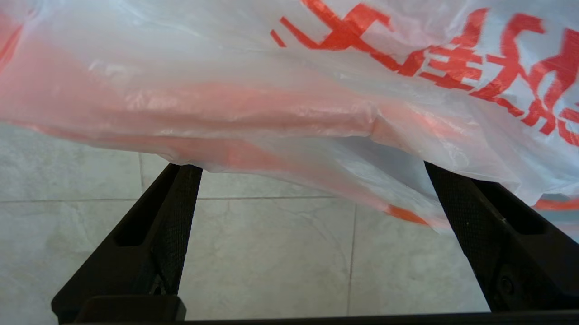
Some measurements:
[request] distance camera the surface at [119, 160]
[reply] Roughly 39cm.
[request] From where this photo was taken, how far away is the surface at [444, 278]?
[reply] Roughly 50cm.
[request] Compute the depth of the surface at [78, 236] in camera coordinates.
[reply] Roughly 41cm.
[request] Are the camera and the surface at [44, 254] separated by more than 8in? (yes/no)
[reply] Yes.
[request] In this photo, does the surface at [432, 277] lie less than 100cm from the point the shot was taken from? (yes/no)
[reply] Yes.
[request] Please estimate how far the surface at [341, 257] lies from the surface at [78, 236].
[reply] Roughly 38cm.
